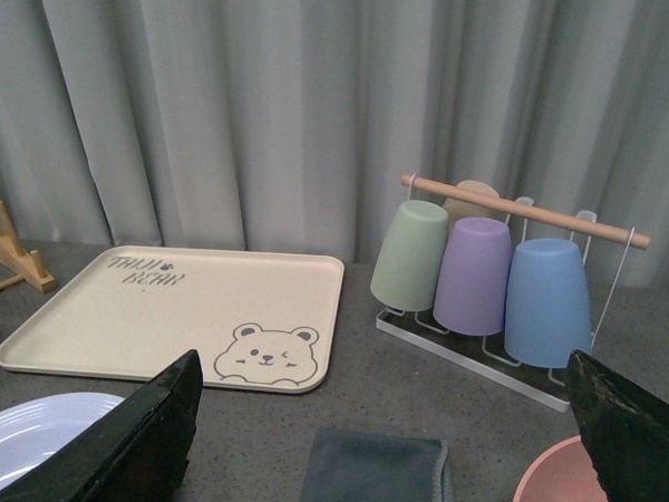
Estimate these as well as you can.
Find the depth of pixel (395,87). Report lengths in centimeters. No need to be exact.
58 centimeters
From this vantage point, how far off is pixel (156,147) in centimeters? No need to be exact.
65 centimeters
What distance is there between pixel (30,109) and pixel (659,223) in centimeters? No need to be exact.
88 centimeters
camera to pixel (30,109) distance pls
Report lengths in centimeters. No need to be exact.
63 centimeters
